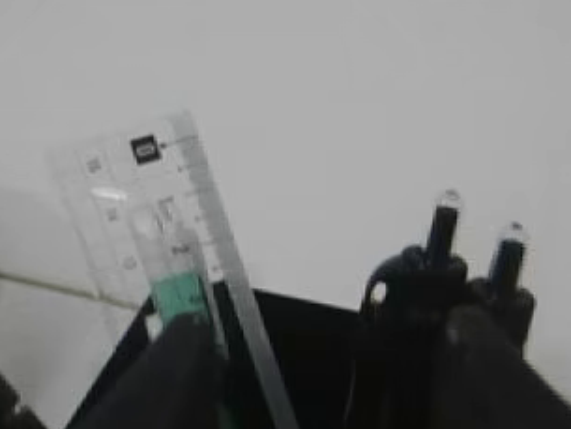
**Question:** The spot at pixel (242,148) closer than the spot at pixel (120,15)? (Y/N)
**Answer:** Y

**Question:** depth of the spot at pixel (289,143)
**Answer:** 39cm

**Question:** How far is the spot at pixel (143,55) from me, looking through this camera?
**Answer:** 45cm

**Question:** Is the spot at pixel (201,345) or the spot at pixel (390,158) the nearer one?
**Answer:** The spot at pixel (201,345)

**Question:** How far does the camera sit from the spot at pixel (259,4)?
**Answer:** 48cm

